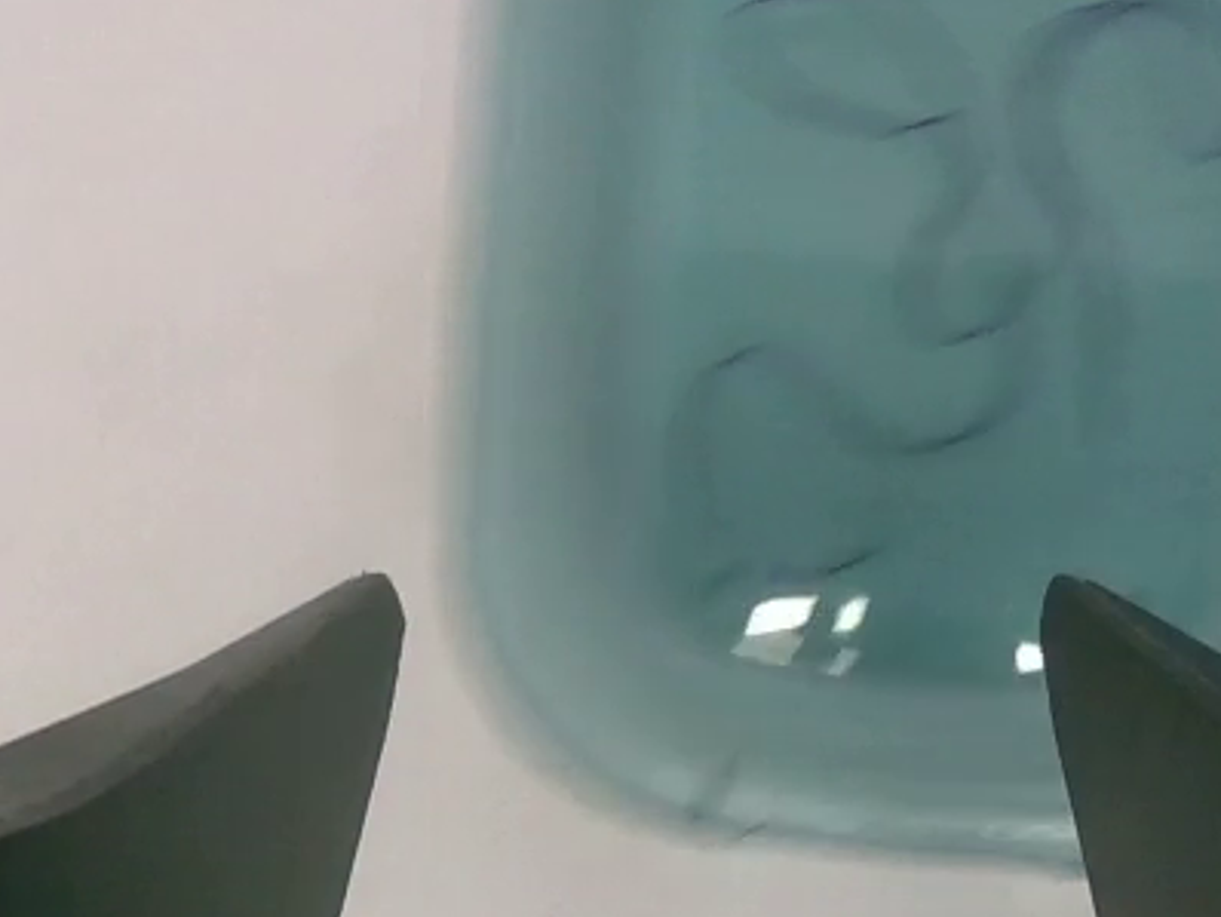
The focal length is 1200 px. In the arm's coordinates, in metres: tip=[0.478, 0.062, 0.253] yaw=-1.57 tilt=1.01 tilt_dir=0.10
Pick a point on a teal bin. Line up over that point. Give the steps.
Teal bin: pixel (934, 256)
Where the gripper would land: (833, 624)
Offset right in the picture ≈ 0.035 m
Offset up in the picture ≈ 0.121 m
Picture right, in the arm's axes = (cos(yaw), sin(yaw)) = (cos(-1.57), sin(-1.57)) = (0.001, -1.000)
Picture up, in the arm's axes = (-sin(yaw), cos(yaw)) = (1.000, 0.001)
Move = offset right · picture right + offset up · picture up = 0.035 · (0.001, -1.000) + 0.121 · (1.000, 0.001) = (0.121, -0.035) m
Goal = tip + move = (0.478, 0.062) + (0.121, -0.035) = (0.599, 0.027) m
Length of the move = √(0.121² + (-0.035)²) = 0.126 m
Already lined up (within 0.02 m)? 0.126 ≥ 0.02, so no
